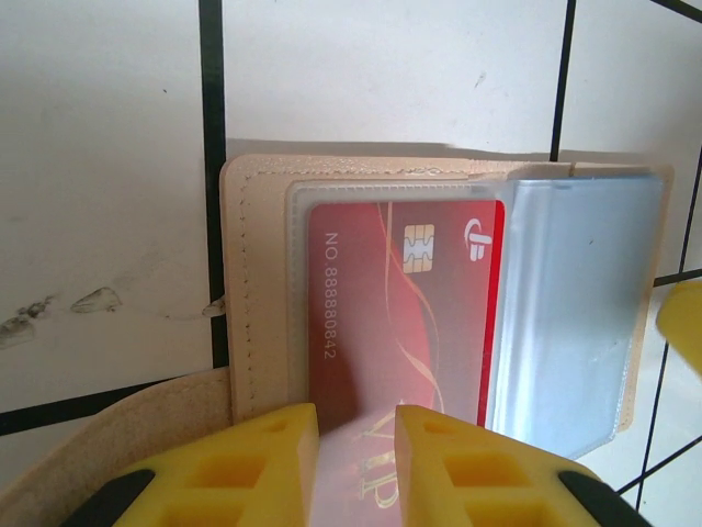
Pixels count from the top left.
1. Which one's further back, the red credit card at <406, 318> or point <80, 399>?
The red credit card at <406, 318>.
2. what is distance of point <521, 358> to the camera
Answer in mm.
125 mm.
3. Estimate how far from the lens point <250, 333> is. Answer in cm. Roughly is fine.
8 cm.
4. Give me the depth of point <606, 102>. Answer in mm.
136 mm.
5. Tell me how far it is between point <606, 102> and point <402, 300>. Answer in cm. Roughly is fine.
10 cm.
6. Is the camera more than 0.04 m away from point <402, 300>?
Yes.
